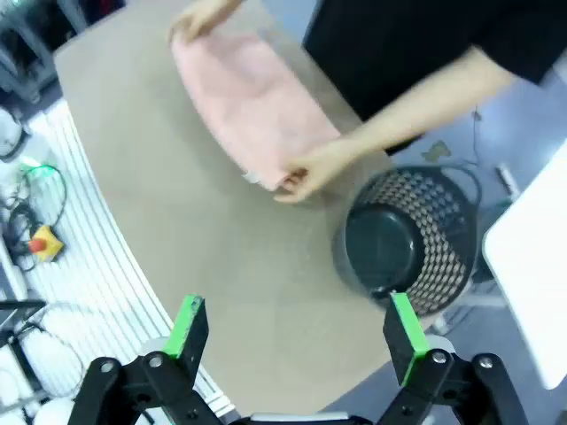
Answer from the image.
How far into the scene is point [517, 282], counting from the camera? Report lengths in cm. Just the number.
68

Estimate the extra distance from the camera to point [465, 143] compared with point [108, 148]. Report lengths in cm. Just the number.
110

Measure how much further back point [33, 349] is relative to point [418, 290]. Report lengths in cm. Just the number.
10

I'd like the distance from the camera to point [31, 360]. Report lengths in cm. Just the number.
67

